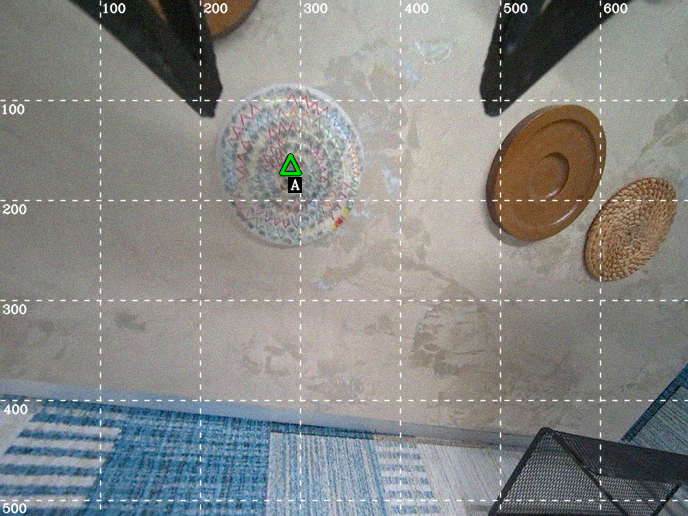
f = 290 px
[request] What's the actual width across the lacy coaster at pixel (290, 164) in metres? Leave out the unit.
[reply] 0.107
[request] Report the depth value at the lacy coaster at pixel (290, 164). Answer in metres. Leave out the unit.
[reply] 0.215
